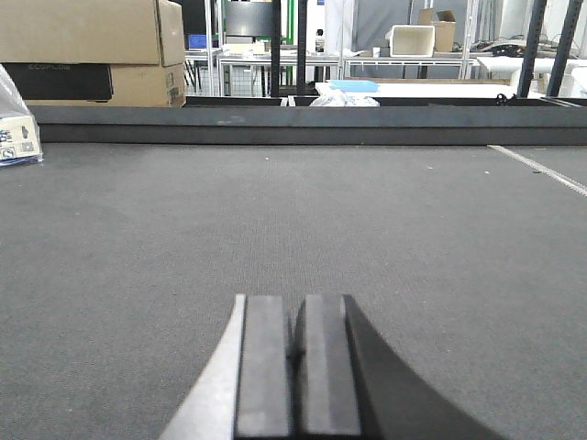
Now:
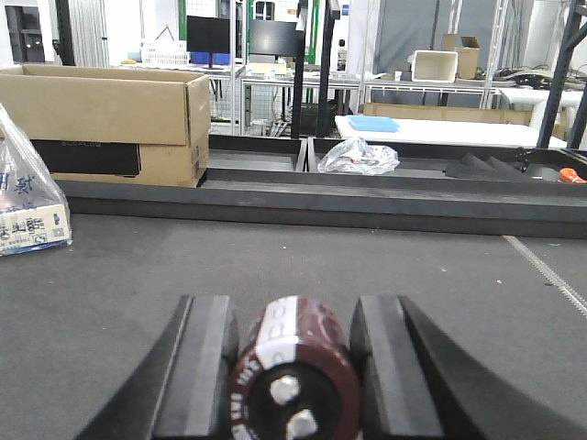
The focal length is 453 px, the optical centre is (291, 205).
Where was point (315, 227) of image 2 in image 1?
[298, 145]
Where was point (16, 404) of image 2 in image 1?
out of view
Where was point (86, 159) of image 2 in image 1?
[55, 83]
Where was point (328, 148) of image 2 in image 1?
[310, 102]
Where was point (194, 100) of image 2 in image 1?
[166, 19]
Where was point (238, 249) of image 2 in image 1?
[219, 161]
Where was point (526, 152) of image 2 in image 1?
[506, 99]
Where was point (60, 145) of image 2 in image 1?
[28, 68]
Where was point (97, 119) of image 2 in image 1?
[65, 38]
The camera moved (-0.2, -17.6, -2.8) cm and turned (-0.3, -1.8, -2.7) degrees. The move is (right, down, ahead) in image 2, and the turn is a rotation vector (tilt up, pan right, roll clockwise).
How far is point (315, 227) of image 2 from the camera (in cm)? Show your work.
Match in image 1: (298, 145)
Lens distortion: small
Corrected for the turn = (298, 145) rotated by (0.3, 1.8, 2.7) degrees = (315, 143)
Parallax in y = 143 - 227 = -84 px
Pixels from centre = 143 - 205 = -62 px
Depth = (focal length * move down - pixels from centre * move ahead) / parallax = (453 * (-17.6) - (-62) * (-2.8)) / (-84) = (-7972.8 - 173.6) / (-84) = -8146.4 / (-84) = 97.0 cm
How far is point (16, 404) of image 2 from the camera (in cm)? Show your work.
Match in image 1: out of view, so can't triangulate
Estimated depth ≈ 50.3 cm
